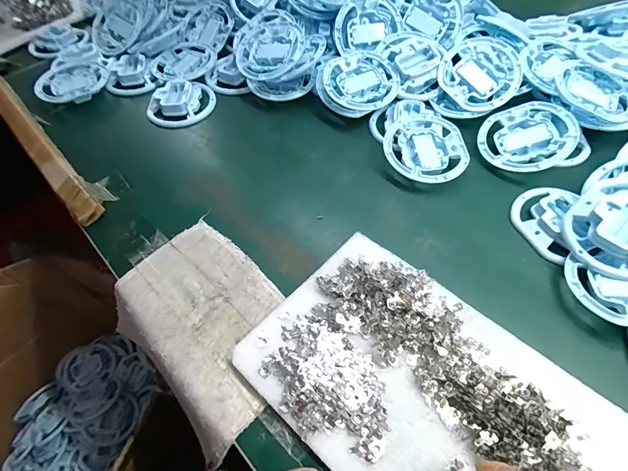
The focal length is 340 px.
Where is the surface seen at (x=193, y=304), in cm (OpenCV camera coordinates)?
(-12.1, 6.9, 34.4)

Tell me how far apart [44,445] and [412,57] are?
104.6 cm

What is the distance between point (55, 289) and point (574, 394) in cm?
79.4

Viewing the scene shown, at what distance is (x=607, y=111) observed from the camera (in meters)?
0.43

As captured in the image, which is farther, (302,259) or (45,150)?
(45,150)

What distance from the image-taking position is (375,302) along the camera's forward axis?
1.048ft

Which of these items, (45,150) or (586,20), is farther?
(586,20)

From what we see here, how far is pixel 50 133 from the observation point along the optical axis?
23.02 inches

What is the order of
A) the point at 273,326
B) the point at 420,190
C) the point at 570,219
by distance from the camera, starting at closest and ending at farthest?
1. the point at 273,326
2. the point at 570,219
3. the point at 420,190

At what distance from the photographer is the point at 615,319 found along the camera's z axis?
30.9 cm

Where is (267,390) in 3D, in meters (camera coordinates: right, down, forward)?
(-0.039, 0.131, 0.289)

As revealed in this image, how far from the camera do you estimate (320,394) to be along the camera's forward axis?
284 mm

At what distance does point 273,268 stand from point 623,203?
0.36 meters

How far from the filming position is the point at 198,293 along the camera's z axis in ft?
1.15

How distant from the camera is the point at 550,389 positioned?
289 mm

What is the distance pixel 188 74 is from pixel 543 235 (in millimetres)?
562

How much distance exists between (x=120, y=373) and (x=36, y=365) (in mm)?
170

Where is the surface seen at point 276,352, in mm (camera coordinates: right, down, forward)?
(-33, 103, 303)

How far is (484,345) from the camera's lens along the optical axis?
1.015 ft

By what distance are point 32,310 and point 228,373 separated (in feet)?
1.92

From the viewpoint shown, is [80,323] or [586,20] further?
[80,323]

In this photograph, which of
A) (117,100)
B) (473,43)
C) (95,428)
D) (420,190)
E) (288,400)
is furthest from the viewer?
(95,428)

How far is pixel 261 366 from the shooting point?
0.974 feet
